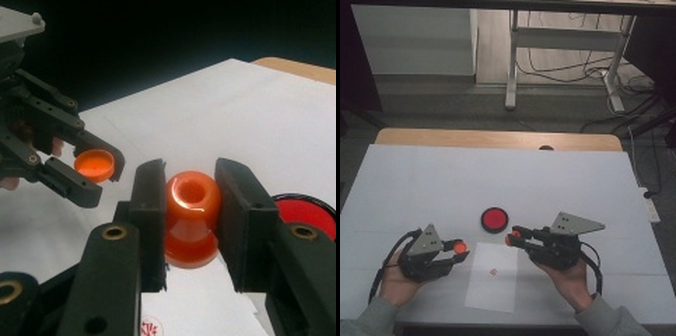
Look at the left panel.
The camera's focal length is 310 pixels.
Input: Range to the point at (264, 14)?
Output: about 0.976 m
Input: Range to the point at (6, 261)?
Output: about 0.265 m
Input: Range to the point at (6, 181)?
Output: about 0.215 m
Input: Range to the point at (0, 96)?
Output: about 0.204 m
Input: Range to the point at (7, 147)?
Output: about 0.190 m
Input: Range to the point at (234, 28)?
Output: about 0.928 m
